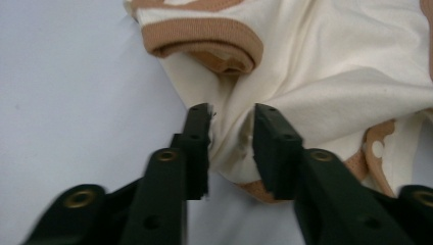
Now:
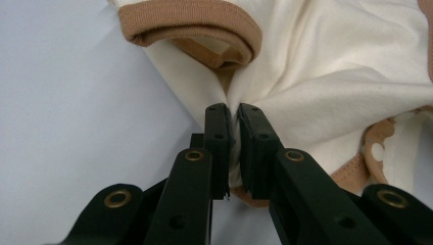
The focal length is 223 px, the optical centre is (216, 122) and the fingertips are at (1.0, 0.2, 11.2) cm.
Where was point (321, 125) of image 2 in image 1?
[328, 124]
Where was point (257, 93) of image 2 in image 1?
[262, 94]
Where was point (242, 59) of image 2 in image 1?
[244, 68]
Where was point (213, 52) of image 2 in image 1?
[218, 57]
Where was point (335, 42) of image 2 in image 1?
[337, 46]
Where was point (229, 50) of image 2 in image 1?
[233, 59]
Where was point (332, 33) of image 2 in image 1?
[333, 37]
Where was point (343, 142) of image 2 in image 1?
[346, 140]
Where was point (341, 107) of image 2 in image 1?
[348, 108]
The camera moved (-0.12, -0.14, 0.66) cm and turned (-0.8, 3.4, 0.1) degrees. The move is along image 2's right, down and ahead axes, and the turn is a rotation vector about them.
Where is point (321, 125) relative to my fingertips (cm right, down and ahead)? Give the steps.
Same point in image 1: (328, 124)
Lens distortion: small
Corrected for the turn = (328, 124) rotated by (0.8, -3.4, -0.1) degrees = (312, 121)
Disparity in x = 312 − 321 = -9 px, too small to triangulate
Estimated depth ≈ 10.6 cm
Right of the camera = (x − centre x) × depth / focal length = (321 − 216) × 10.6 / 223 = 5.0 cm
Down from the camera = (y − centre y) × depth / focal length = (125 − 122) × 10.6 / 223 = 0.1 cm
Offset = (right, down, depth) − fingertips = (5.0, 0.1, 10.6) − (1.0, 0.2, 11.2) = (4.0, -0.1, -0.6) cm
Between the fingers? maybe
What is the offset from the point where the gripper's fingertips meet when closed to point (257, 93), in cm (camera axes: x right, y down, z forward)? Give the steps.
Same point in image 1: (262, 94)
Lens distortion: small
Corrected for the turn = (262, 94) rotated by (0.8, -3.4, -0.1) degrees = (248, 91)
Disparity in x = 248 − 257 = -9 px, too small to triangulate
Estimated depth ≈ 11.9 cm
Right of the camera = (x − centre x) × depth / focal length = (257 − 216) × 11.9 / 223 = 2.2 cm
Down from the camera = (y − centre y) × depth / focal length = (93 − 122) × 11.9 / 223 = -1.5 cm
Offset = (right, down, depth) − fingertips = (2.2, -1.5, 11.9) − (1.0, 0.2, 11.2) = (1.2, -1.7, 0.7) cm
Between the fingers? maybe
